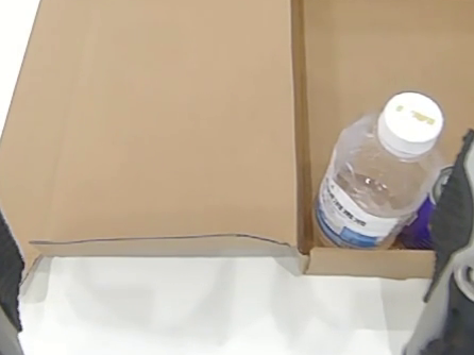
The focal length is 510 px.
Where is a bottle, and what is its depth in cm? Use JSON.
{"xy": [384, 164], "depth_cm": 28.5}
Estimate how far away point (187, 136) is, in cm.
41.7
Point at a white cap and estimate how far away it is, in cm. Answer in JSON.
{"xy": [412, 121], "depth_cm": 26.1}
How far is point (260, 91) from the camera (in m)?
0.415
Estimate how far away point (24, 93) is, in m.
0.487
